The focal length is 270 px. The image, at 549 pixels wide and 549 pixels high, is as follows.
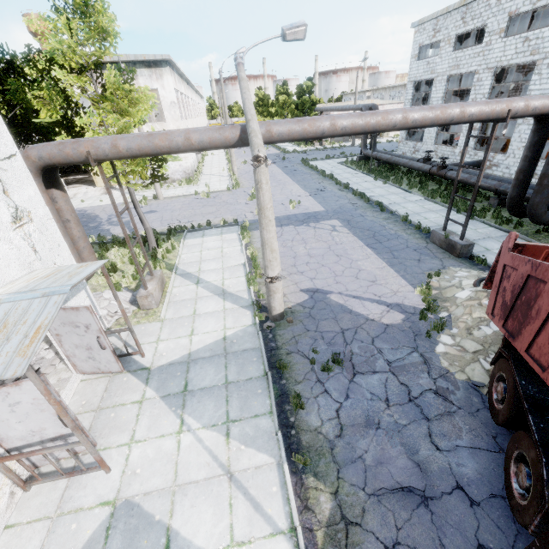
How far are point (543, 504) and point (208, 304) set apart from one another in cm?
863

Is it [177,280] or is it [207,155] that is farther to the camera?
[207,155]

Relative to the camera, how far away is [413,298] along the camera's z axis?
9070 mm

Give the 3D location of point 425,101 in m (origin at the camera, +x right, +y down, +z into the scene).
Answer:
(15.44, -17.62, 27.98)

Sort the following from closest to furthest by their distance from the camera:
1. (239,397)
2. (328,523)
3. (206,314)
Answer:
1. (328,523)
2. (239,397)
3. (206,314)

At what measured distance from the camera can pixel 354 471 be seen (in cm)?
495

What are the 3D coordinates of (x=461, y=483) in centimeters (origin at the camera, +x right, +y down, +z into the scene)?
(318, 354, 465)

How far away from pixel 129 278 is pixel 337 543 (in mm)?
10501

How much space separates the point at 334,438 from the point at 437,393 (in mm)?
2542

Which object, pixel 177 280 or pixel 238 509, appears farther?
pixel 177 280

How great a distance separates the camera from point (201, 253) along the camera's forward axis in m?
13.2

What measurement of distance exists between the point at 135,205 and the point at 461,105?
13.1 meters

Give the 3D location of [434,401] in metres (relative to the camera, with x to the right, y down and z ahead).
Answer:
(3.46, 2.74, 5.94)

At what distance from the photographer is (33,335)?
4.04m

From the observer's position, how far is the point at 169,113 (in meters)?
25.1

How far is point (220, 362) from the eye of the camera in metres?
7.36

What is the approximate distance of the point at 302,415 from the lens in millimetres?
5922

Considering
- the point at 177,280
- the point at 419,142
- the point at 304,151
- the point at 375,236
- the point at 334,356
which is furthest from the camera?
the point at 304,151

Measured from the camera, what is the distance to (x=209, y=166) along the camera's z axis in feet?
115

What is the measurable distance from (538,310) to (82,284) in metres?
10.3

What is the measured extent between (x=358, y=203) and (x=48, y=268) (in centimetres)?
1626

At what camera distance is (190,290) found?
1052 centimetres

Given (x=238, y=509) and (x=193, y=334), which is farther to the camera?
(x=193, y=334)
